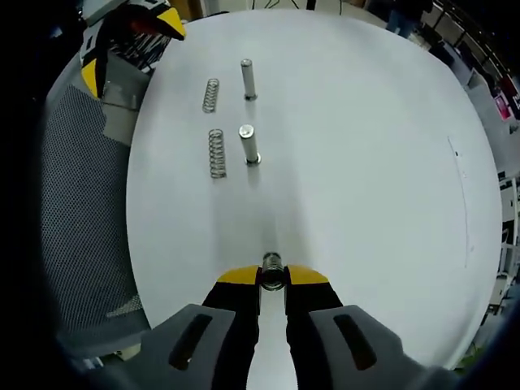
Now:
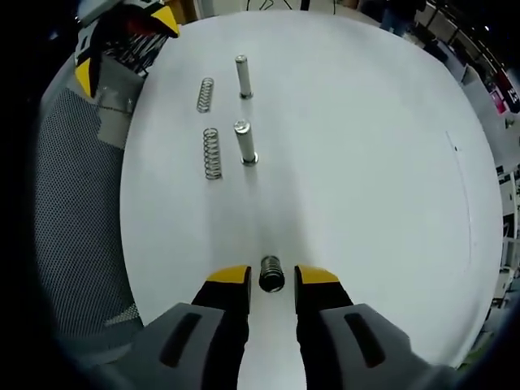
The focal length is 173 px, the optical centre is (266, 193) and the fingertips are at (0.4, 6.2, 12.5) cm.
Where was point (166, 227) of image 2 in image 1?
[172, 224]
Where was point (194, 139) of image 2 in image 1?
[199, 139]
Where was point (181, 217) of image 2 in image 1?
[187, 214]
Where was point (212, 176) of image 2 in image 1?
[217, 175]
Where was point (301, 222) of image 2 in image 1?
[302, 220]
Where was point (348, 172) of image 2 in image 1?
[348, 174]
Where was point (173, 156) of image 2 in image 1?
[179, 155]
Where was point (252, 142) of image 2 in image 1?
[255, 144]
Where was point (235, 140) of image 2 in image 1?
[239, 142]
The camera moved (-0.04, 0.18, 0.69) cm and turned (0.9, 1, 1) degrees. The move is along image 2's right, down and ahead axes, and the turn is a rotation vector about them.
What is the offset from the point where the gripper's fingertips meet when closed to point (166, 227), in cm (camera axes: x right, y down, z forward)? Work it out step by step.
Same point in image 1: (172, 224)
Lens distortion: too large to triangulate
Depth by eye ≈ 15.3 cm
Right of the camera ≈ -10.3 cm
Down from the camera ≈ 3.5 cm
From the fingertips = (right, down, depth) - fingertips = (-10.3, 3.5, 15.3) - (0.4, 6.2, 12.5) = (-10.7, -2.7, 2.8) cm
Between the fingers? no
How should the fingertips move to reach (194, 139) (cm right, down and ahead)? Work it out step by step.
Same point in image 1: (199, 139)
Lens distortion: small
With the camera's turn undone = (199, 139) rotated by (-0.9, -1, -1) degrees = (195, 143)
Parallax in y = 143 - 139 = 4 px, too small to triangulate
Depth by eye ≈ 17.4 cm
Right of the camera ≈ -8.0 cm
Down from the camera ≈ -6.0 cm
From the fingertips = (right, down, depth) - fingertips = (-8.0, -6.0, 17.4) - (0.4, 6.2, 12.5) = (-8.4, -12.2, 4.9) cm
Between the fingers? no
